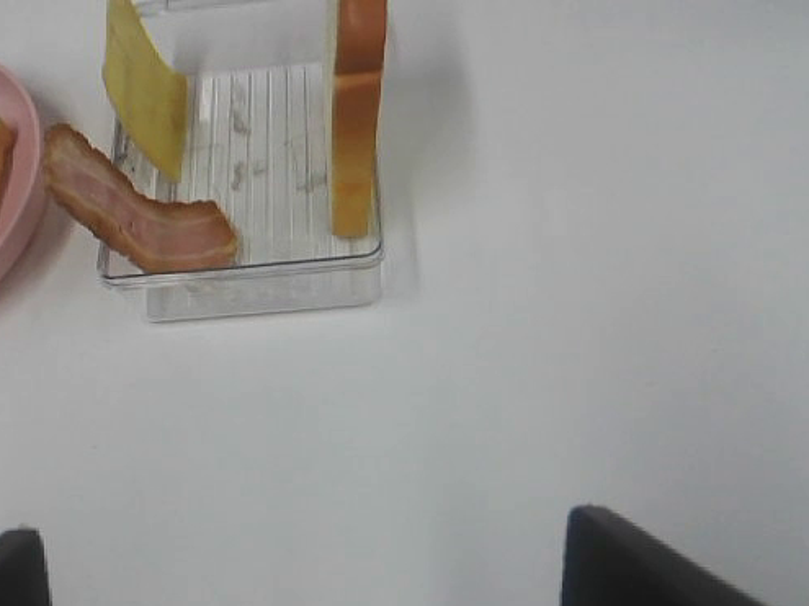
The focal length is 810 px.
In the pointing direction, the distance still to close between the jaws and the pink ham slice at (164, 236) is 0.300 metres.
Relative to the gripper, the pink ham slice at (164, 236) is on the left.
